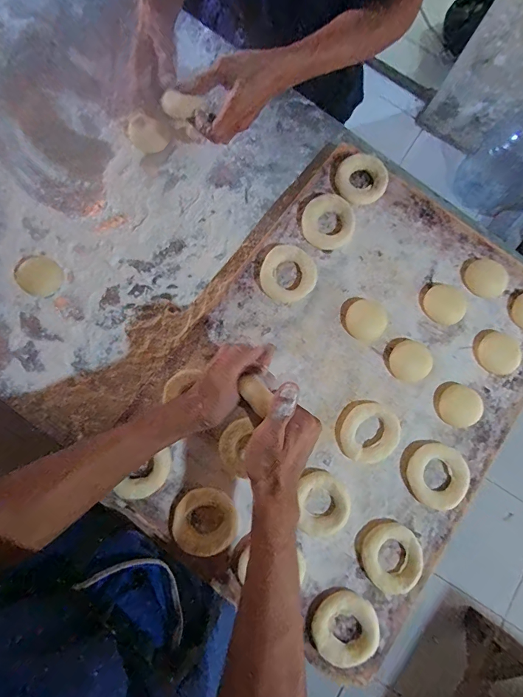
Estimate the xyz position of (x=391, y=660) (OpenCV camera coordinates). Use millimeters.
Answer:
(437, 1045, 1265)

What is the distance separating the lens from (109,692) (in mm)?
291

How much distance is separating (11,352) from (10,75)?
435 mm

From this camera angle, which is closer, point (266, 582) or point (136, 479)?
point (266, 582)

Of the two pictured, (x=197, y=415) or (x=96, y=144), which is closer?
(x=197, y=415)

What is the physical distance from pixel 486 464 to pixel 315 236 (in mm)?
381

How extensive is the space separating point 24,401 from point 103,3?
64.4 centimetres

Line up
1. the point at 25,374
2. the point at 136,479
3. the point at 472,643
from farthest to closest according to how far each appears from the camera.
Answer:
1. the point at 472,643
2. the point at 25,374
3. the point at 136,479

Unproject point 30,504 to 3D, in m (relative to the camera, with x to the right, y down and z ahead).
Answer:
(-0.208, 0.140, 0.339)

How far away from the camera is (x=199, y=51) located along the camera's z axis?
0.603m

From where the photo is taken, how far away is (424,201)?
1.884 feet

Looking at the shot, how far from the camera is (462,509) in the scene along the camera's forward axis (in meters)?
0.478

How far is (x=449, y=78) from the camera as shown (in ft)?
4.925

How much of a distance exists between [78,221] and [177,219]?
14.1cm

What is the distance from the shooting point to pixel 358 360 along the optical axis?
510 millimetres

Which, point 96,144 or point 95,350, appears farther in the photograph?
point 96,144

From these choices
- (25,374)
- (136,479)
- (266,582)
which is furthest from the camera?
(25,374)

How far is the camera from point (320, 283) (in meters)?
0.523

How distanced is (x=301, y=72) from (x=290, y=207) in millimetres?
165

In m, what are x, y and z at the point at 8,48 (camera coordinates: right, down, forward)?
(-0.391, -0.462, 0.582)

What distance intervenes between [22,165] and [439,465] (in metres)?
0.716

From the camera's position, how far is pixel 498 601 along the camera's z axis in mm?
1362

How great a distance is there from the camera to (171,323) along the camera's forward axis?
528mm
